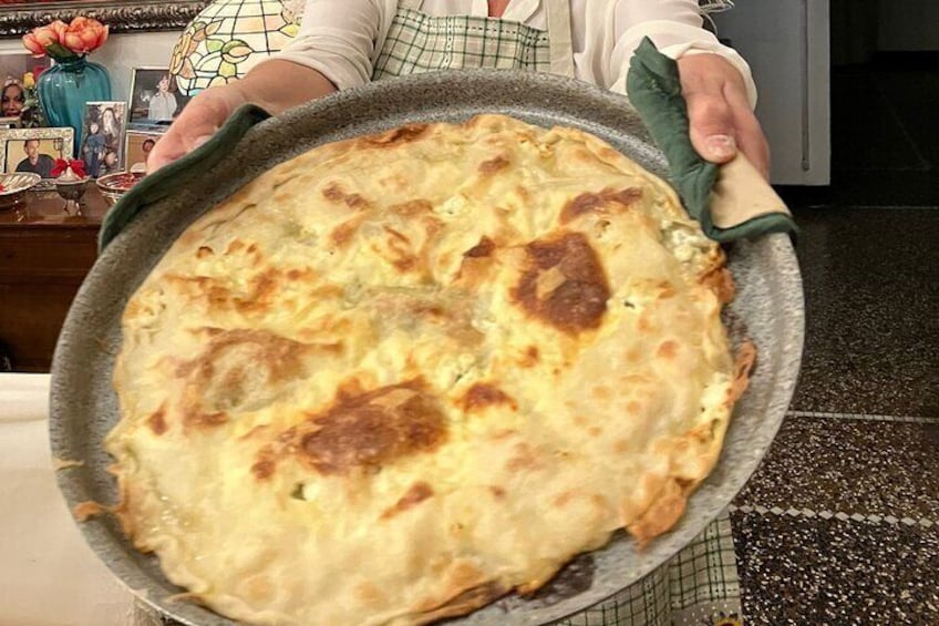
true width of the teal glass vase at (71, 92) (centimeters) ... 15
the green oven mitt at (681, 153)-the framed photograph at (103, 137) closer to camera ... green oven mitt
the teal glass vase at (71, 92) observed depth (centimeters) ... 262
